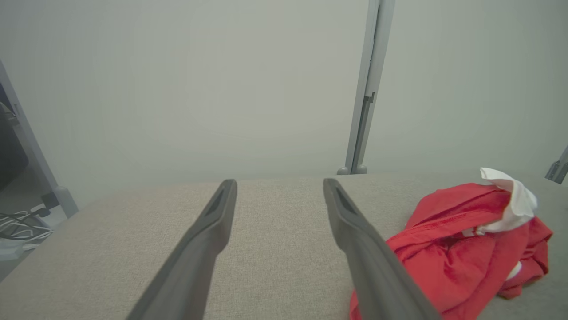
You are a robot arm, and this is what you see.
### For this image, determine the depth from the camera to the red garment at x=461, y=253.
The red garment at x=461, y=253 sits about 9.0 in away.

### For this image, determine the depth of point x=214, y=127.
Point x=214, y=127 sits about 26.7 in away.

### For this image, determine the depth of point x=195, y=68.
Point x=195, y=68 sits about 23.5 in away.

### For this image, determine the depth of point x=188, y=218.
Point x=188, y=218 sits about 13.8 in away.

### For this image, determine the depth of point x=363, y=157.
Point x=363, y=157 sits about 32.1 in away.

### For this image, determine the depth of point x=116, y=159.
Point x=116, y=159 sits about 26.5 in away.

